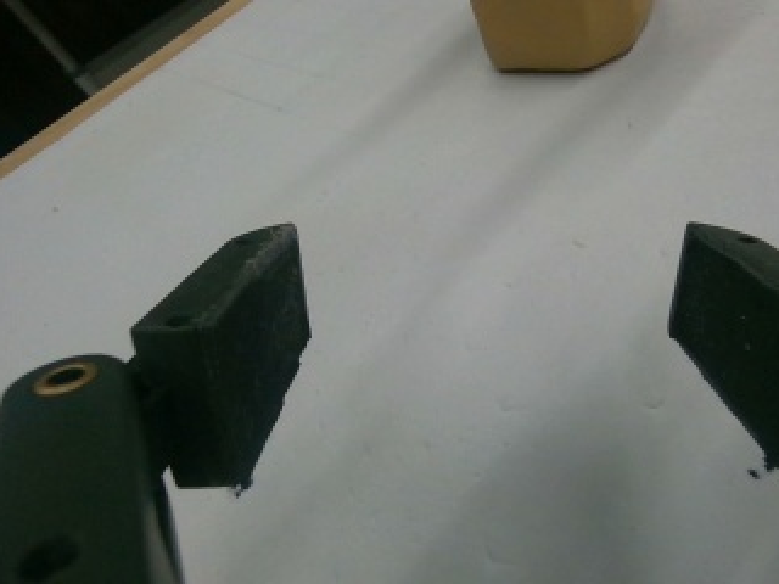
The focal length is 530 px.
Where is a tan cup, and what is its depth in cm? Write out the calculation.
Location: (546, 35)
Edge pixels: (483, 35), (639, 35)
Apparent size = 639 - 483 = 156 px
Actual size ~ 6.2 cm
Depth = focal length * actual size / apparent size = 530 * 6.2 / 156 = 21.1 cm
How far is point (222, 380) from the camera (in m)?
0.07
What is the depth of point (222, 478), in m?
0.08
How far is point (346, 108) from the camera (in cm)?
25.3
